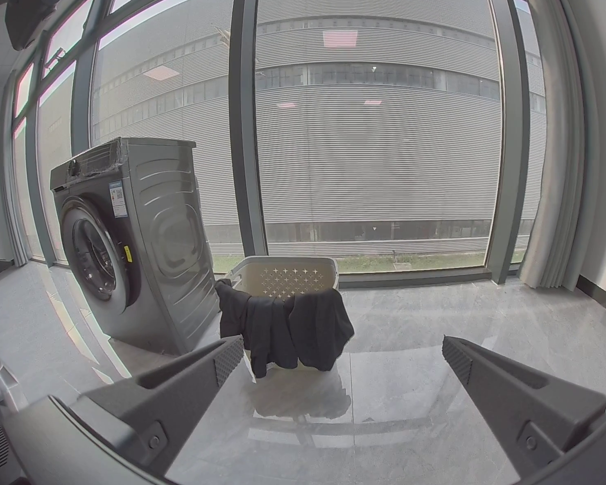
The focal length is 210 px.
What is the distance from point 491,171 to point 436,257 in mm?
628

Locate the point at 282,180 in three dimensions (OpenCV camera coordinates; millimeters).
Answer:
(-115, -330, 1117)

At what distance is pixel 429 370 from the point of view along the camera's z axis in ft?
2.007

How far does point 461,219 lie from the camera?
1032 mm

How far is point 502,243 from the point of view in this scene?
92.0 centimetres

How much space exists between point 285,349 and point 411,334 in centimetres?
55.2

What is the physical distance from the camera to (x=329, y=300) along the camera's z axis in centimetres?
56.0

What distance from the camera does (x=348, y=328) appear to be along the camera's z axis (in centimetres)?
58.6

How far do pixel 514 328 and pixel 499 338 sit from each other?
0.122m

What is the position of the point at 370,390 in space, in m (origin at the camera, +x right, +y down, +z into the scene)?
(0.204, 0.492, 0.596)

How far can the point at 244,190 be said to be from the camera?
100.2 cm

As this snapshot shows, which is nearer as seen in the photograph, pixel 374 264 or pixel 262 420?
pixel 262 420

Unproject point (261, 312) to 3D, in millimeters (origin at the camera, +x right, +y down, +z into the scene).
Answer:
(-117, 195, 587)

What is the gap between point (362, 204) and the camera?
1.098m

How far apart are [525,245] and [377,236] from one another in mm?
1046

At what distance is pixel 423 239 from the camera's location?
110.9 cm

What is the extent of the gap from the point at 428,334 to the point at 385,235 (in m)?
0.574

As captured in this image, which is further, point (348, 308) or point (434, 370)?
point (348, 308)

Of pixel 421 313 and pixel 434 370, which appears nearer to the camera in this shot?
pixel 434 370

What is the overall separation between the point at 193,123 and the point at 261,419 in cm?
139.5

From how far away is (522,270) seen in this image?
0.875 meters
